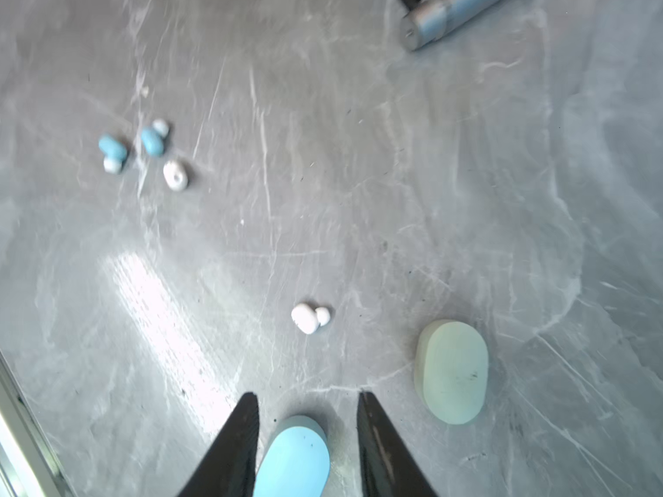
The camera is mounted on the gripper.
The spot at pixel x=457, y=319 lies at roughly 22.7 cm from the camera.
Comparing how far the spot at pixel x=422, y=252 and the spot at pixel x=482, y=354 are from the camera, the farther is the spot at pixel x=422, y=252.
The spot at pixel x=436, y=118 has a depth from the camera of 24.4 cm.
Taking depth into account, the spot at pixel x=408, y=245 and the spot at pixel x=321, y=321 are 8.6 cm apart.
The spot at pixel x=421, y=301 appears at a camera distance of 22.7 cm.
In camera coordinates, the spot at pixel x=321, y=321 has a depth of 21.1 cm.
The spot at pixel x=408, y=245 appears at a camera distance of 23.1 cm.
